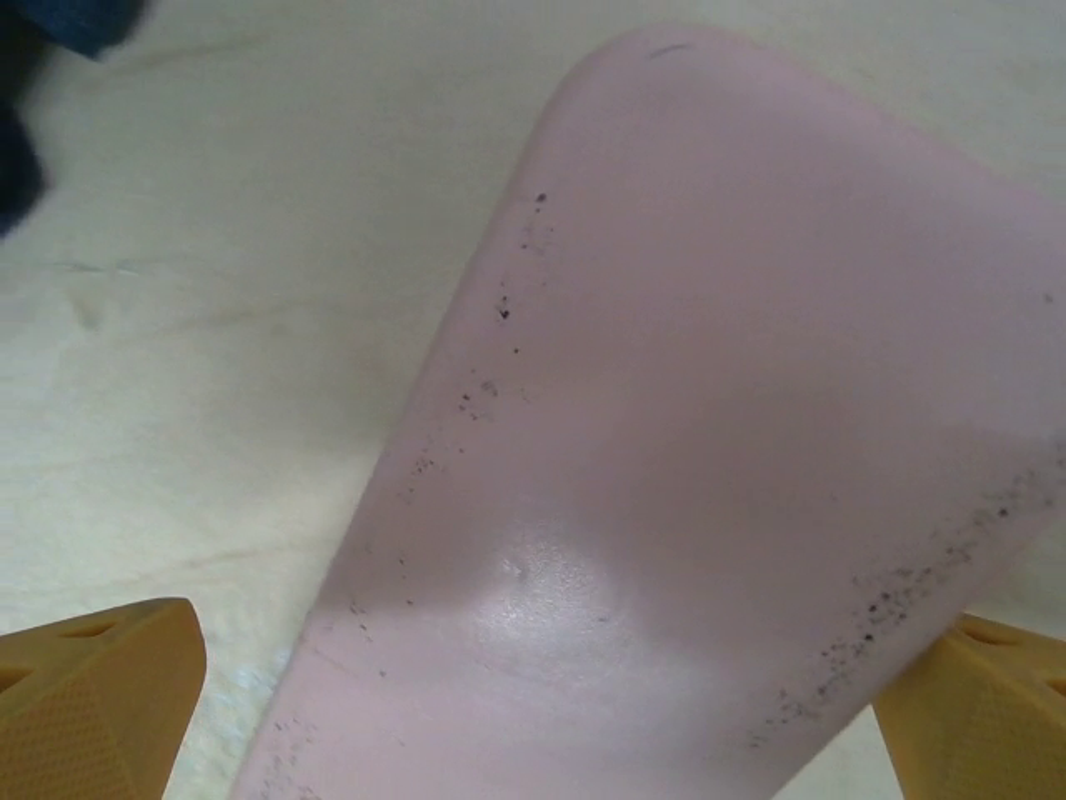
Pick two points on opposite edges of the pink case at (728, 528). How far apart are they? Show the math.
True size ≈ 7.1 cm
Opposite edges: (416, 386), (945, 627)
Apparent size = √((945 - 416)² + (627 - 386)²) = 581 px
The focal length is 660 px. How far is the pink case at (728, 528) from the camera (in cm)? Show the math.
Depth = focal length × true size / apparent size = 660 × 7.1 / 581 = 8.1 cm
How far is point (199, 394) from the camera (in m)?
0.127
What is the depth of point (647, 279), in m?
0.073
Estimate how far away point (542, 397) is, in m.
0.078
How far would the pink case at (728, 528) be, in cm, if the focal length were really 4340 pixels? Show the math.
Depth = focal length × true size / apparent size = 4340 × 7.1 / 581 = 53.0 cm
